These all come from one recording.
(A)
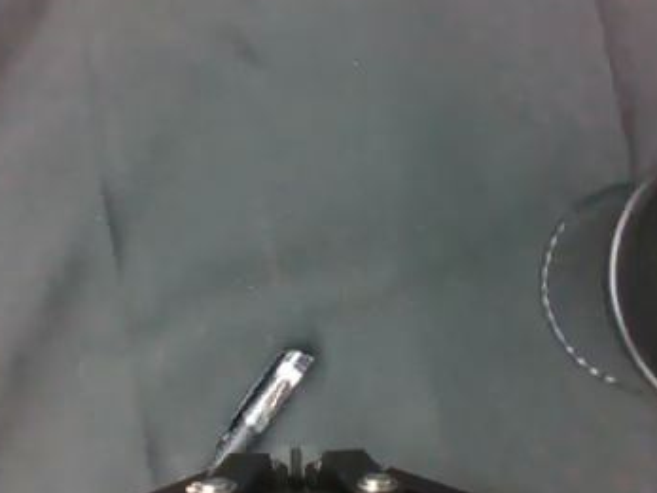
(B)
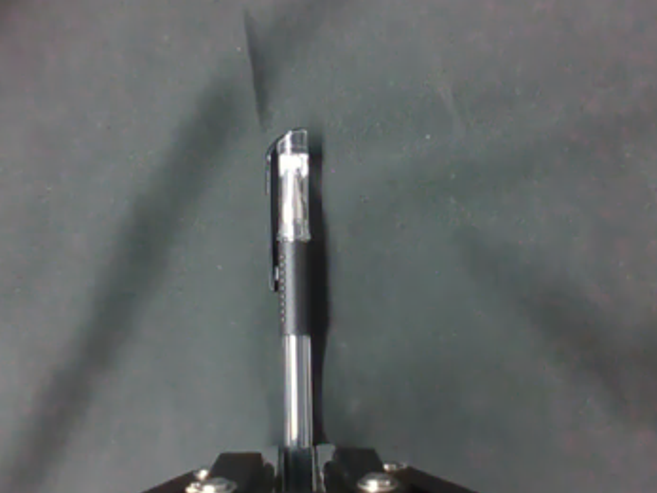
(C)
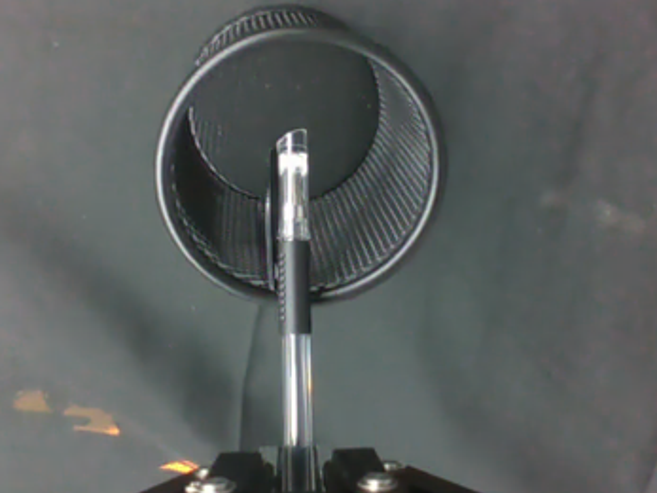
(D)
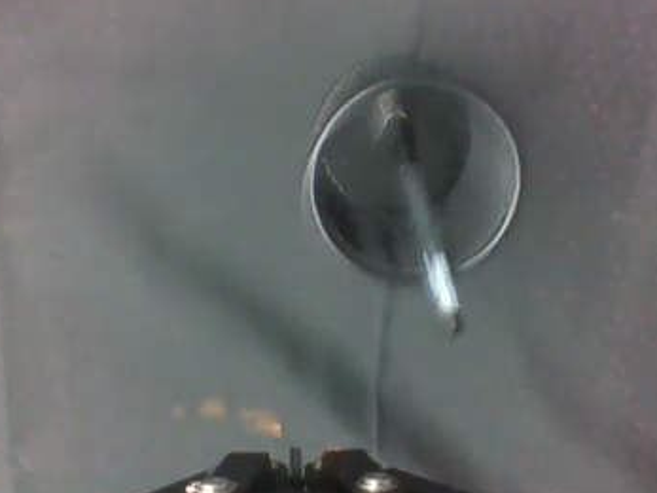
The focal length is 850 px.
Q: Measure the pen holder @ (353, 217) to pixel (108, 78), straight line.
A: 0.141 meters
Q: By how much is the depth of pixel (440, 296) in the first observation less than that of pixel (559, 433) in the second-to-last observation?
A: 0.069 meters
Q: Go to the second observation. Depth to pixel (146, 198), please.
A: 0.292 meters
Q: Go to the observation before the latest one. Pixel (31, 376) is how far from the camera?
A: 0.378 meters
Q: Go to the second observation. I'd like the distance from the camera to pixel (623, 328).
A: 0.291 meters
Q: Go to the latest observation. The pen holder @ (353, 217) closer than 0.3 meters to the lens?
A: nope
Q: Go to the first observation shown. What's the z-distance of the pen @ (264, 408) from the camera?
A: 0.341 meters
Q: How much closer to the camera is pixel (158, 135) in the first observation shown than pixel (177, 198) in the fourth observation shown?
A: 0.082 meters
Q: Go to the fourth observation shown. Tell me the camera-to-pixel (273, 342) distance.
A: 0.446 meters
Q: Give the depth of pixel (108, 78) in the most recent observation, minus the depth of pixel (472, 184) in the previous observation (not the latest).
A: 0.059 meters
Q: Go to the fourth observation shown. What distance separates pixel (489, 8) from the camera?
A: 0.423 meters
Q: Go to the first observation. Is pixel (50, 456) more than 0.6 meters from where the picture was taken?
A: nope
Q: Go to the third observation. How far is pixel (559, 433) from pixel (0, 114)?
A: 0.291 meters
